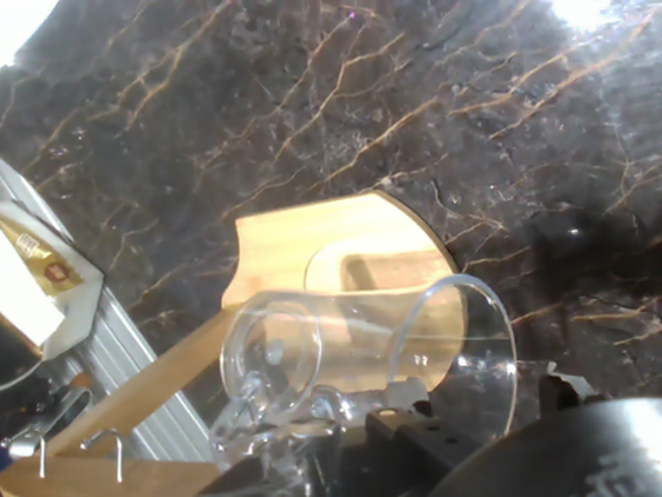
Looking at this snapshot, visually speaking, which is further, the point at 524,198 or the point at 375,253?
the point at 375,253

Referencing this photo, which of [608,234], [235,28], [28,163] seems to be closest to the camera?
[608,234]

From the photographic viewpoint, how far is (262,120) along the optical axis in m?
0.430

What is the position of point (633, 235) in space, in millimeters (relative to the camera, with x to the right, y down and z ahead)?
(170, -7, 341)

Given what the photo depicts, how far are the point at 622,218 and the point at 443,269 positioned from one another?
0.369ft

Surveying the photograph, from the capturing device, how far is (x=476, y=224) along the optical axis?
1.260 feet

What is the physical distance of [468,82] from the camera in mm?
354

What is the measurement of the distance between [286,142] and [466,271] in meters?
0.149

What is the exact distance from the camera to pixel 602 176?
1.106 ft

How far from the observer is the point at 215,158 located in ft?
1.516

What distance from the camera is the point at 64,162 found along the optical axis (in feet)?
1.770

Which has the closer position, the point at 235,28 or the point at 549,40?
the point at 549,40

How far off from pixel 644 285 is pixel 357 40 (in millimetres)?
221

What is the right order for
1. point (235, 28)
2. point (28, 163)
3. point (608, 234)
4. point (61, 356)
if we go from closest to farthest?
point (608, 234), point (235, 28), point (28, 163), point (61, 356)

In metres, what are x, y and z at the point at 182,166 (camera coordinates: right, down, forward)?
(-0.111, -0.062, 0.481)

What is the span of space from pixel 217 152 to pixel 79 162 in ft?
0.469

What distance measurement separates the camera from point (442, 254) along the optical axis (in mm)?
397

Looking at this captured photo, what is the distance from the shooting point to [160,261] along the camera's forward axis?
533 mm

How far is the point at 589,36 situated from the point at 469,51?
64 millimetres

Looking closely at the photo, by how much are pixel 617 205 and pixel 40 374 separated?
50.2 centimetres

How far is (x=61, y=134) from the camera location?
52.8cm

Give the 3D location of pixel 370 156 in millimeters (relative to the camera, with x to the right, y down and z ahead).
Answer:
(25, -59, 401)

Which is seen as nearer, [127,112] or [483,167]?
[483,167]
